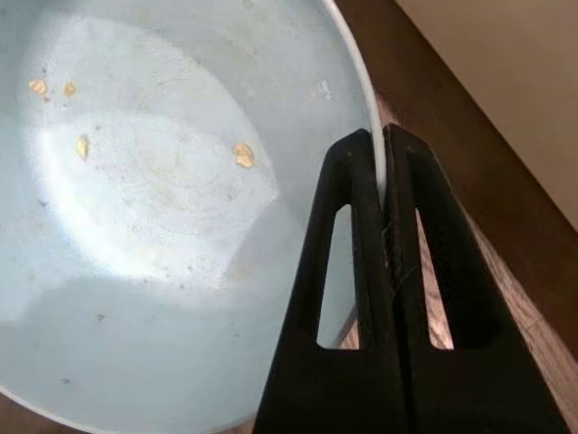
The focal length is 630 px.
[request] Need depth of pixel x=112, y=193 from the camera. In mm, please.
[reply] That's 196 millimetres.
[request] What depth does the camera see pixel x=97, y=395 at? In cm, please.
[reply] I'd say 17.1 centimetres.
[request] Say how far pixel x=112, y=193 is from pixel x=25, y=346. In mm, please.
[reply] About 50 millimetres.
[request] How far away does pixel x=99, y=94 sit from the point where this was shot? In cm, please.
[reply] I'd say 19.0 centimetres.
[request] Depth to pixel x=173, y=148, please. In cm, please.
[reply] About 19.1 centimetres from the camera.
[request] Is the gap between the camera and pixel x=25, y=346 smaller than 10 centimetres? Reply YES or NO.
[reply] NO.
